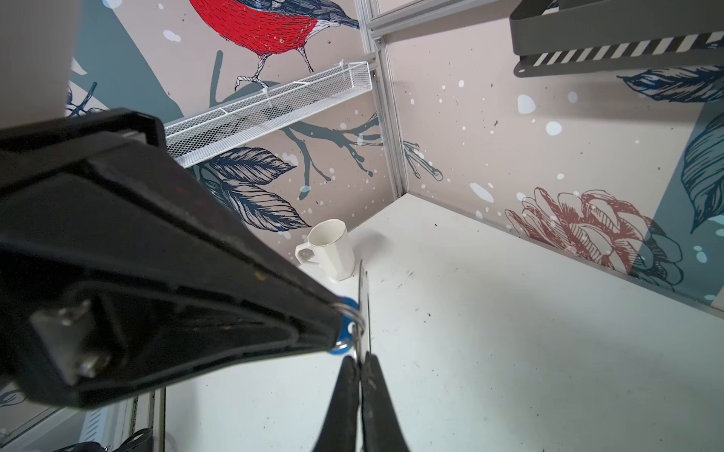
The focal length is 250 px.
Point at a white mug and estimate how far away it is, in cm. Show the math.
Pixel: (330, 251)
Edges: (308, 235), (356, 260)
Apparent size = √((356 - 308)² + (260 - 235)²) = 54 px
Actual size ≈ 11.6 cm
Distance = focal length · actual size / apparent size = 250 · 11.6 / 54 = 53.7 cm
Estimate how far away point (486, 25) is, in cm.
44.2
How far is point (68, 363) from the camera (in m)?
0.066
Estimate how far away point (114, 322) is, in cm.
7.0
